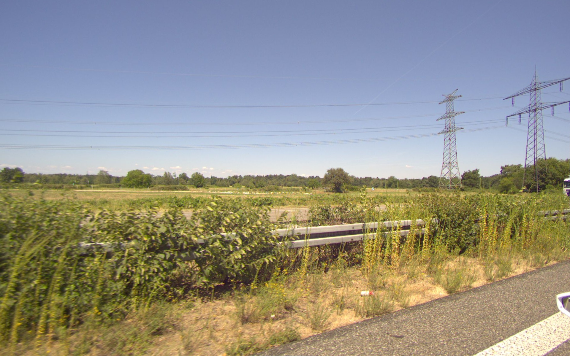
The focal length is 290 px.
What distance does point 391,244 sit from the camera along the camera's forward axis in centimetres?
514

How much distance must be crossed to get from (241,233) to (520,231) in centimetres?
674

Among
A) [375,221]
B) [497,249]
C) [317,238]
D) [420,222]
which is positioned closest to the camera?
[317,238]

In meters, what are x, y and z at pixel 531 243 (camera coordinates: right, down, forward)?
(5.90, 1.48, 7.07)

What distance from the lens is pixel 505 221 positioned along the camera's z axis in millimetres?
6510

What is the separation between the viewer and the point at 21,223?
285 centimetres

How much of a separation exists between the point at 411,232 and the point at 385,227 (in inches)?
24.6

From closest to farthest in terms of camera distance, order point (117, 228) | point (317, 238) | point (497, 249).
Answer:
point (117, 228), point (317, 238), point (497, 249)

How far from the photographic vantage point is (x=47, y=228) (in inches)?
114

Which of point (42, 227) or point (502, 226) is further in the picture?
point (502, 226)

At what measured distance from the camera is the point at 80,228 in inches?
119

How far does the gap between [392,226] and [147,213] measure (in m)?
3.92

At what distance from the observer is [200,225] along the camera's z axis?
357 cm

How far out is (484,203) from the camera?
7005 millimetres

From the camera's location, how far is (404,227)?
5.84 meters

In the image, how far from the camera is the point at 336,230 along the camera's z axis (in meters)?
4.99

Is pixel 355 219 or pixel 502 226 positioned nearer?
pixel 355 219

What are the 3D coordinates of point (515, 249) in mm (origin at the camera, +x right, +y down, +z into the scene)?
(5150, 1507, 6594)

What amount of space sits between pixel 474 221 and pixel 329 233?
13.2ft

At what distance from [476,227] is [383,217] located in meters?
2.58

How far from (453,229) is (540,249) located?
2229 millimetres

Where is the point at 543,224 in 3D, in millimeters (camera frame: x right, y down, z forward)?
(7359, 1226, 8396)

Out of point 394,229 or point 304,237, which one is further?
point 394,229
